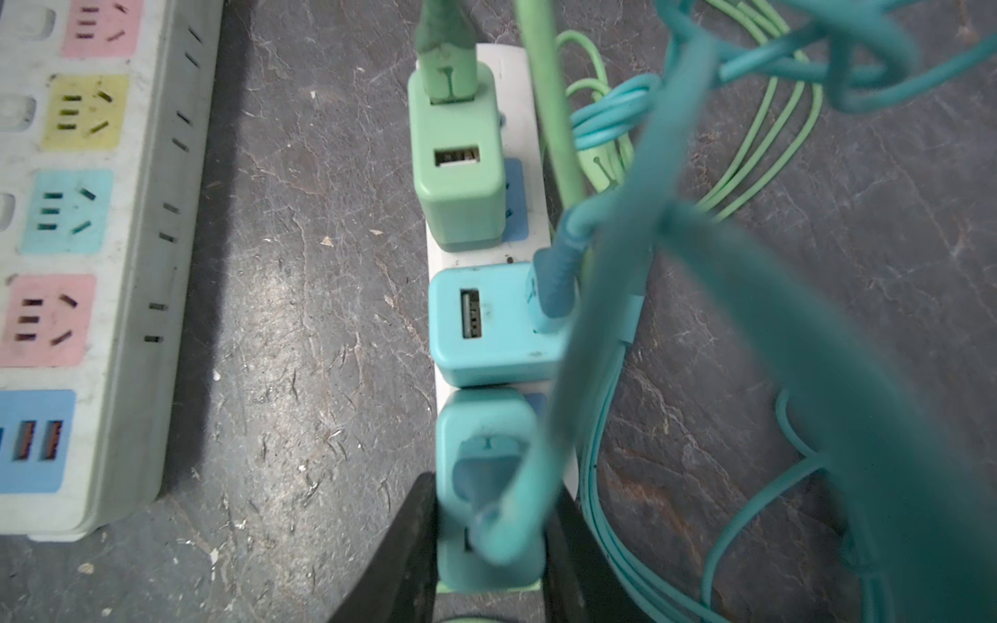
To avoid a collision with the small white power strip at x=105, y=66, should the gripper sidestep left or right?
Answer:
Right
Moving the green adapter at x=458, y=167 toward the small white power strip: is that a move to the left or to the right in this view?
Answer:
Left
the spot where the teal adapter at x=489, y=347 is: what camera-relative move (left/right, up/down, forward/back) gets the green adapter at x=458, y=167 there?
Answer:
0.9 centimetres to the right, 4.5 centimetres down, 0.9 centimetres back
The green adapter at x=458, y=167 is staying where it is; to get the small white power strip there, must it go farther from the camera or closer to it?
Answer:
Closer
